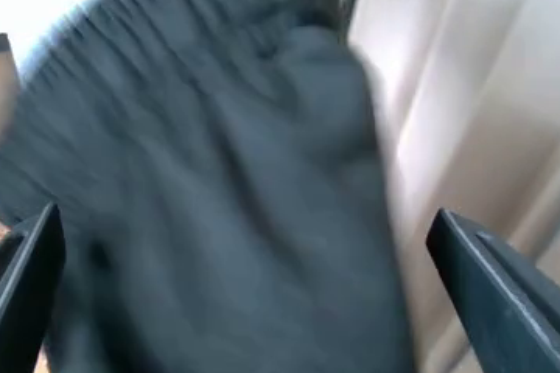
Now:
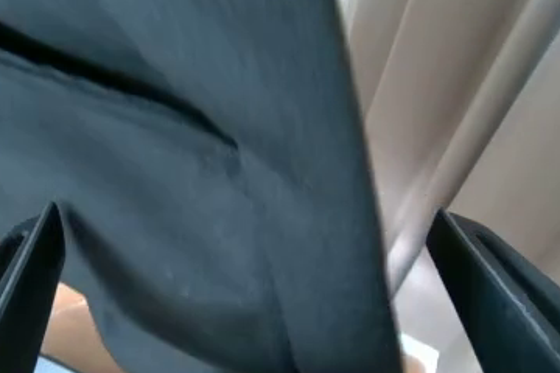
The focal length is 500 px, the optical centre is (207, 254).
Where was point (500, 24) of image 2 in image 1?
[517, 206]
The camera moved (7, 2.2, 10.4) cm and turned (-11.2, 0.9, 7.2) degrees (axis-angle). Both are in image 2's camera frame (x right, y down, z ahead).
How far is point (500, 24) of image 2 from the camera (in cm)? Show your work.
Match in image 1: (517, 206)
Lens distortion: too large to triangulate
Depth ≈ 67.2 cm
